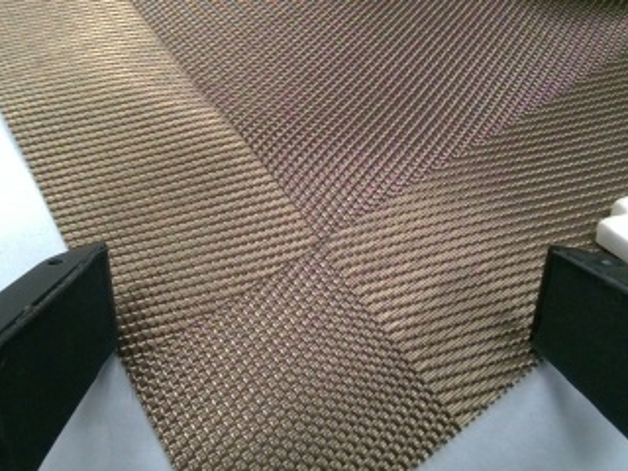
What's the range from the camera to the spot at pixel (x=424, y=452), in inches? 3.4
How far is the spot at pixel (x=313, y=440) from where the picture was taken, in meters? 0.086
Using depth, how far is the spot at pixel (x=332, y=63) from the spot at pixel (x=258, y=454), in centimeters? 11.4
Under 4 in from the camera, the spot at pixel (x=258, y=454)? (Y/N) Y
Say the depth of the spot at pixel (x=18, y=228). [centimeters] 10.4
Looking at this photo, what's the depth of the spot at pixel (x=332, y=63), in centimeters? 13.8
